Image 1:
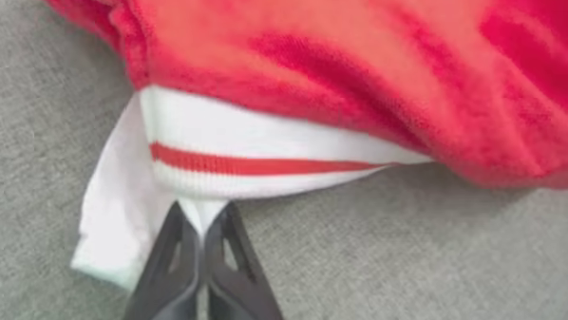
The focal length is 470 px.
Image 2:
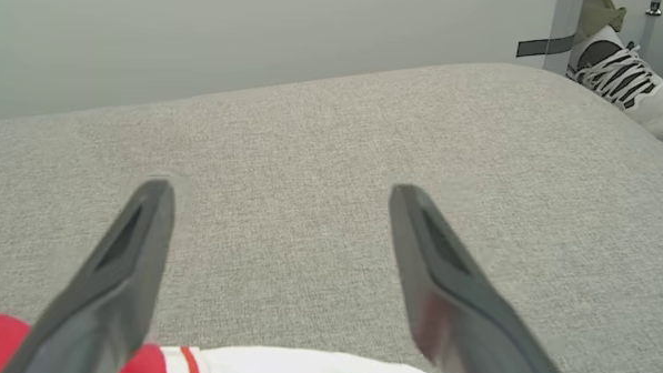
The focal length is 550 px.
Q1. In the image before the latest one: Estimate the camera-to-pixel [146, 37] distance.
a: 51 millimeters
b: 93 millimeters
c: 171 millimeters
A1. b: 93 millimeters

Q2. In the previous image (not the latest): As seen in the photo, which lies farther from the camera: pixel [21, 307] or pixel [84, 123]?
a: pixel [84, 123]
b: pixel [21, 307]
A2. a: pixel [84, 123]

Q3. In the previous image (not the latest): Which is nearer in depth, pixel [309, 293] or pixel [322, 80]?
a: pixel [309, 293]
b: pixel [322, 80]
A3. b: pixel [322, 80]

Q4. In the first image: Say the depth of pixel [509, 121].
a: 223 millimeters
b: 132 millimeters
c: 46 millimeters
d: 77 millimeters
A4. b: 132 millimeters

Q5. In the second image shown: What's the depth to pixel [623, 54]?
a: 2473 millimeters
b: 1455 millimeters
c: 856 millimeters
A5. c: 856 millimeters

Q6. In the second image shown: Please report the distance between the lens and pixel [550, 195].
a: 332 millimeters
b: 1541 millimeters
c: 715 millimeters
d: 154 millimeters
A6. a: 332 millimeters

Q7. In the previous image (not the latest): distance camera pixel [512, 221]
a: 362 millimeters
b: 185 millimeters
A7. b: 185 millimeters

